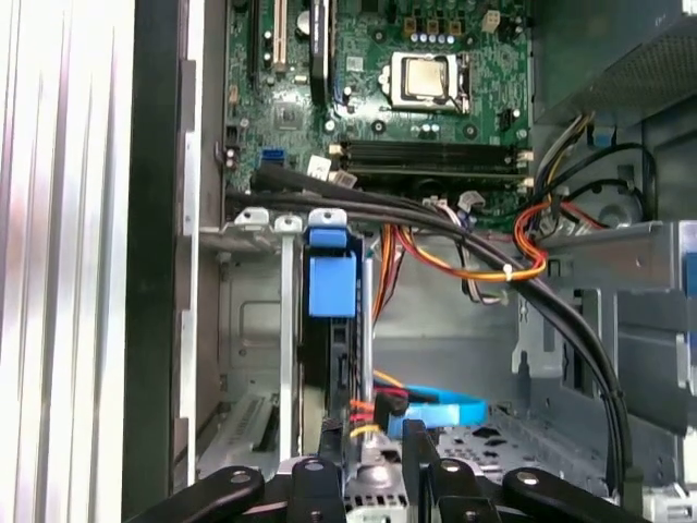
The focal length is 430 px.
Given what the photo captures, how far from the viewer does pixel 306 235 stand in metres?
0.199

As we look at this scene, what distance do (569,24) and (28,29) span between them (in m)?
0.421

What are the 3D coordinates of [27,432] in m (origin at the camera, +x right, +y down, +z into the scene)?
(-0.250, 0.128, 0.331)

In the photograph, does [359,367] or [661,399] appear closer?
[359,367]

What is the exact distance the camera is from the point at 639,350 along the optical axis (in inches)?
11.39

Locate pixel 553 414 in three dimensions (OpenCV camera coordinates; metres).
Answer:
(0.151, 0.109, 0.316)

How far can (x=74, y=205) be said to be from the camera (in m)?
0.340

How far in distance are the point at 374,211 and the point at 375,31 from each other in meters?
0.173

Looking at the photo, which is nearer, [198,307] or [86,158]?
[198,307]

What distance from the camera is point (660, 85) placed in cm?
29.2

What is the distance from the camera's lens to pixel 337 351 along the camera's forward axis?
199 mm

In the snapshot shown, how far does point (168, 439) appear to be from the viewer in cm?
17.2

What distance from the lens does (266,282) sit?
0.345 m

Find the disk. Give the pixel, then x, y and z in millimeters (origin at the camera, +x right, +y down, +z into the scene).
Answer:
[329,278], at (-9, 5, 195)

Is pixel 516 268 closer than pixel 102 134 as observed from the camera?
Yes

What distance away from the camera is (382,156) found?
33.4 cm

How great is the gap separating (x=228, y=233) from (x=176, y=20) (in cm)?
9.4

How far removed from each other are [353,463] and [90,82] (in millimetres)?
353
